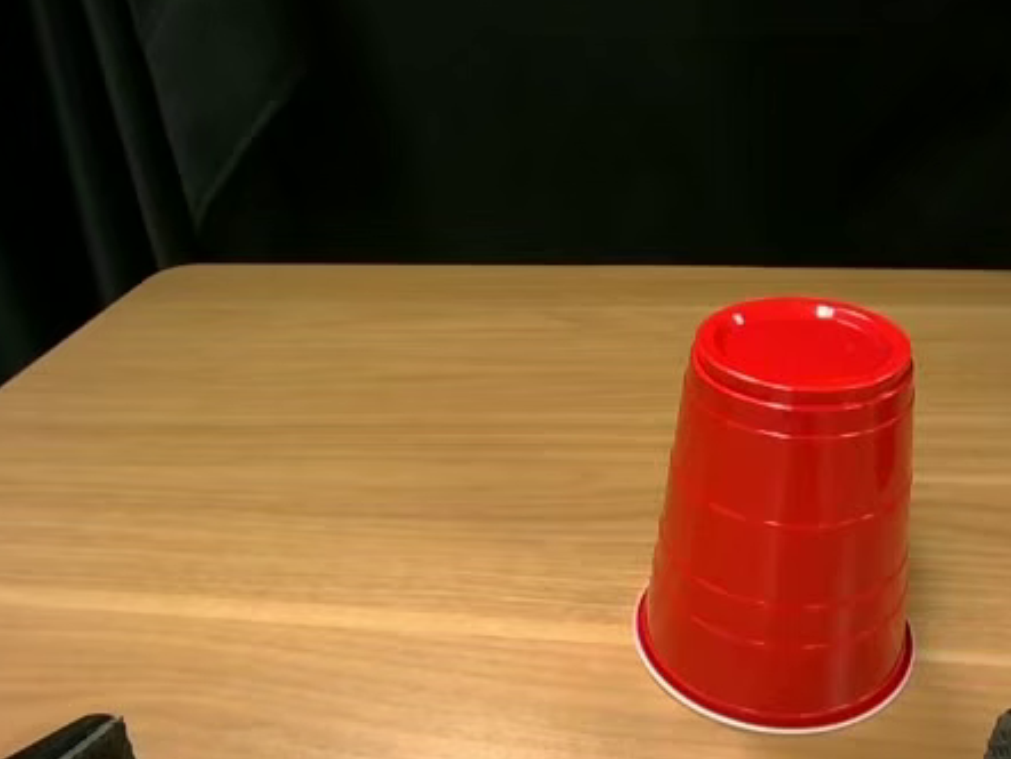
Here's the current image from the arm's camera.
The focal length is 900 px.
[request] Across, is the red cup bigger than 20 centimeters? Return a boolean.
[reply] false
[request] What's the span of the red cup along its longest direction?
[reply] Looks like 13.3 centimeters.
